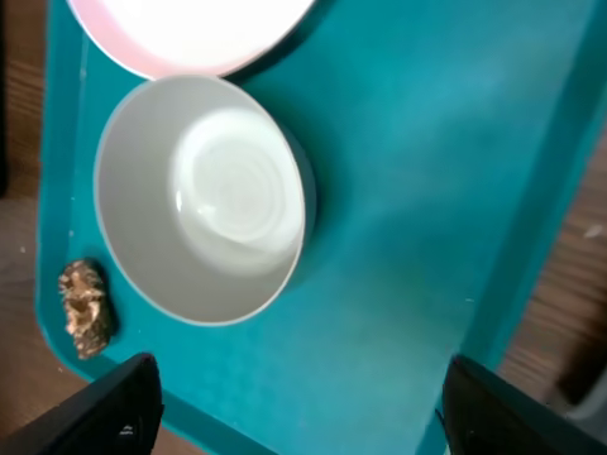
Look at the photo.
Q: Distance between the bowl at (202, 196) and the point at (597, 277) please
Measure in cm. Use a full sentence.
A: Measured point to point, the bowl at (202, 196) and the point at (597, 277) are 20.1 cm apart.
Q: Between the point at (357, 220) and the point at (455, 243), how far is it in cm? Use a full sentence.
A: The 3D distance between the point at (455, 243) and the point at (357, 220) comes to 5.0 cm.
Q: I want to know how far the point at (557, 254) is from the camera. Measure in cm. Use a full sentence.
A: The camera is separated from the point at (557, 254) by 18.4 cm.
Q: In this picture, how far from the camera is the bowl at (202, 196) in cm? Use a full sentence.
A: The bowl at (202, 196) appears at a camera distance of 23.9 cm.
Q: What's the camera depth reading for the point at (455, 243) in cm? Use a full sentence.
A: The image puts the point at (455, 243) at a depth of 19.9 cm.
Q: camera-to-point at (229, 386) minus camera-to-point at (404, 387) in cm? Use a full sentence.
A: The distance from the camera to the point at (229, 386) exceeds that to the point at (404, 387) by 4.8 cm.
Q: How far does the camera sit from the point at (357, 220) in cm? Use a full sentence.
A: The image puts the point at (357, 220) at a depth of 21.6 cm.
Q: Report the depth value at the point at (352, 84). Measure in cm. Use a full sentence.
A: The camera is separated from the point at (352, 84) by 20.4 cm.
